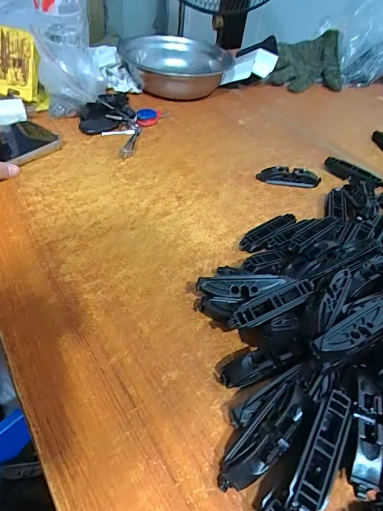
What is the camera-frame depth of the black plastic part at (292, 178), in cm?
45.2
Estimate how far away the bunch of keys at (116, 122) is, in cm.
51.3
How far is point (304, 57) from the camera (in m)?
0.682
